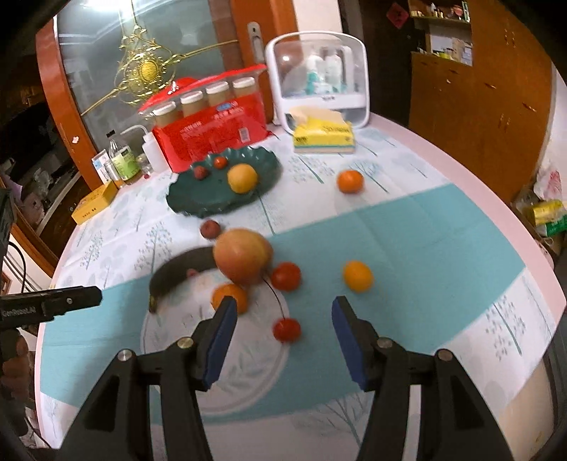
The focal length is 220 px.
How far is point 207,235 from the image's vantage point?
309 mm

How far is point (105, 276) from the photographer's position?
0.31 meters

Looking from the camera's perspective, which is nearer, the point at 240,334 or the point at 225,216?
the point at 240,334

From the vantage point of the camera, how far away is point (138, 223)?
399 millimetres

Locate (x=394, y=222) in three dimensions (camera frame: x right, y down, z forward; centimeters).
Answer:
(16.5, -3.3, 29.2)

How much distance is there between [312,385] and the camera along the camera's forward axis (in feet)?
0.58

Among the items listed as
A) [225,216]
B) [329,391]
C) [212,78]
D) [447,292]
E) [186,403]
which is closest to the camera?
[186,403]

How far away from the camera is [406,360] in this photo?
6.3cm

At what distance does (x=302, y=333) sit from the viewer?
0.21m

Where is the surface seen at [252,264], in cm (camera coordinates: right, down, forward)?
(-3.3, 2.1, 22.0)

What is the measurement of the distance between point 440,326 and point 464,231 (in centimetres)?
17.4

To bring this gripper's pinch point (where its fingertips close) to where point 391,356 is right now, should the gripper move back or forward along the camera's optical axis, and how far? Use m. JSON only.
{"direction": "back", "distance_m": 0.063}

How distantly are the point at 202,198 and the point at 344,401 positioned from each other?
403 mm

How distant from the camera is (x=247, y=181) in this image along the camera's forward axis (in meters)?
0.36

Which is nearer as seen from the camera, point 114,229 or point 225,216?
point 225,216

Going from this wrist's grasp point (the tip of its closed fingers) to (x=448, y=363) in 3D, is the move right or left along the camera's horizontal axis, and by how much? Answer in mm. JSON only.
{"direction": "right", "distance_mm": 63}

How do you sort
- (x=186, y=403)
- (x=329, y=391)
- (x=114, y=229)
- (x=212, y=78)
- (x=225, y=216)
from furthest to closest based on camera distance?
(x=114, y=229) → (x=212, y=78) → (x=225, y=216) → (x=329, y=391) → (x=186, y=403)

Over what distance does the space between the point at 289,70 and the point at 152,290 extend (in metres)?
0.61

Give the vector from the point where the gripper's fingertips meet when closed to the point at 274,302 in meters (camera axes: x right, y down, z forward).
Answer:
(-0.013, 0.030, 0.114)

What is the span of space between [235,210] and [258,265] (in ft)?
0.56

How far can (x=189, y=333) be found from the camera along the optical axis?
0.753ft

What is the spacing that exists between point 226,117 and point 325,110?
24.4 centimetres

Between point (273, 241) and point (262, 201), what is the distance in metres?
0.10

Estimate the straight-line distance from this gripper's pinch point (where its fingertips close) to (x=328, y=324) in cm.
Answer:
11.0

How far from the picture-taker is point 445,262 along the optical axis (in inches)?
9.18

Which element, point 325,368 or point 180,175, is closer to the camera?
point 325,368

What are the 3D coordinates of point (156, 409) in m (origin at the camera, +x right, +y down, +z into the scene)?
(-0.149, 0.193, 0.164)
